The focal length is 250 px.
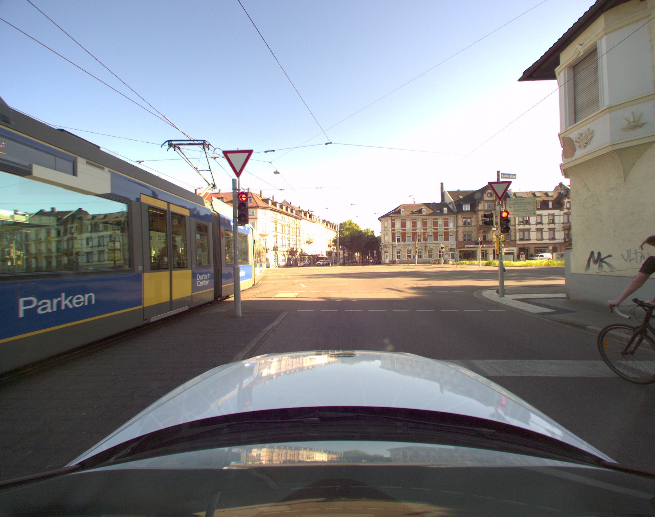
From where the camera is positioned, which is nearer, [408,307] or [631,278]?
[631,278]

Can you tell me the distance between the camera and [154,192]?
196 inches

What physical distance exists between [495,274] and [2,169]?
23424mm

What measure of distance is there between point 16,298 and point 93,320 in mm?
982

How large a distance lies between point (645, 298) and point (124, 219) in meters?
7.47

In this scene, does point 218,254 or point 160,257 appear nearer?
point 160,257

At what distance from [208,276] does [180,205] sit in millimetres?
2089

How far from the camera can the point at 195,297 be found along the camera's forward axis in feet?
20.6

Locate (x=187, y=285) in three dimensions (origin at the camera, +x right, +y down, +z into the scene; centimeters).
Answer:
(-352, 69, 598)

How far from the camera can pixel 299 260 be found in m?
75.7

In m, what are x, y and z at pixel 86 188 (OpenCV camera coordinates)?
(-3.55, -0.98, 3.54)

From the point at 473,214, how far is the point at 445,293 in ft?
184

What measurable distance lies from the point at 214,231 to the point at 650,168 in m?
11.1

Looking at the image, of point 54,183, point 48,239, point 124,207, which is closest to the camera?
point 54,183

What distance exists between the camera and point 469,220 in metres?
61.2

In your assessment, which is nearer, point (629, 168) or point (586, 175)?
point (629, 168)

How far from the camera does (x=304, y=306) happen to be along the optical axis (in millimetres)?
7637

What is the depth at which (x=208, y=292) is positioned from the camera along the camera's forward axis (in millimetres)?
6866

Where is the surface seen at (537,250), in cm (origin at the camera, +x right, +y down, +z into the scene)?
(4774, -150, 5692)

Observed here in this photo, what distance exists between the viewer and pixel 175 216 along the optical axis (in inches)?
223

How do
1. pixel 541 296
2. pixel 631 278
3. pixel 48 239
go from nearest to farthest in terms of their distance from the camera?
1. pixel 631 278
2. pixel 48 239
3. pixel 541 296

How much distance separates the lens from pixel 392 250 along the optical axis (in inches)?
2264

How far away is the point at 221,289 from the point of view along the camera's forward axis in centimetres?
769
